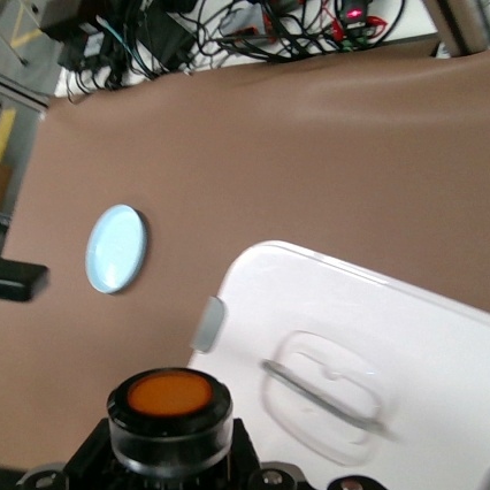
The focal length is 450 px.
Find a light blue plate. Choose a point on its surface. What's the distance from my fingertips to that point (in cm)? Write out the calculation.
Where the fingertips would meet: at (171, 440), depth ≈ 16.4 cm
Light blue plate: at (117, 244), depth ≈ 93.1 cm
Ahead = object depth − fingertip depth = 93.1 − 16.4 = 76.7 cm
Right of the fingertips ≈ -16.2 cm
Down from the fingertips ≈ -13.0 cm
Straight-line distance = √(ahead² + right² + down²) = √(76.7² + (-16.2)² + (-13.0)²) = 79.5 cm
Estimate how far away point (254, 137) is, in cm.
73.4
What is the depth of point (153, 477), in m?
0.11
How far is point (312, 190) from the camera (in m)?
0.64
